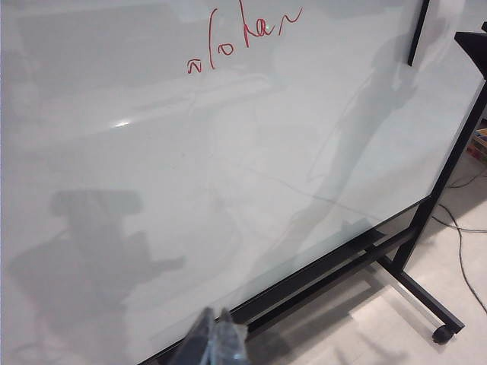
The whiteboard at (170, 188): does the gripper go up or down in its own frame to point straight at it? down
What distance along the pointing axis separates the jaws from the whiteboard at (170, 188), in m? 0.248 meters
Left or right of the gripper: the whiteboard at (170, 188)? left
